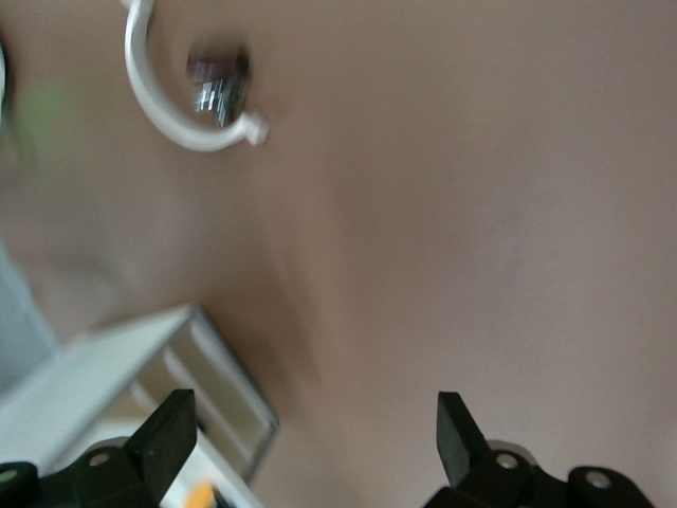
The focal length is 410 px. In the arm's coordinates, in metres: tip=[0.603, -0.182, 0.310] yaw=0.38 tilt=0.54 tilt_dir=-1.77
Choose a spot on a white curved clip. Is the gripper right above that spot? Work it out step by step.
White curved clip: at (186, 132)
Going straight down, the gripper lands at: (426, 168)
Gap right in the picture ≈ -0.275 m
Gap up in the picture ≈ 0.025 m
Picture right, in the arm's axes = (cos(yaw), sin(yaw)) = (cos(0.38), sin(0.38)) = (0.929, 0.371)
Picture up, in the arm's axes = (-sin(yaw), cos(yaw)) = (-0.371, 0.929)
Move = gap right × picture right + gap up × picture up = -0.275 × (0.929, 0.371) + 0.025 × (-0.371, 0.929) = (-0.265, -0.079) m
Goal = tip + move = (0.603, -0.182) + (-0.265, -0.079) = (0.338, -0.261) m
Length of the move = √((-0.265)² + (-0.079)²) = 0.277 m
Lined up (within 0.02 m)? 0.277 ≥ 0.02, so no
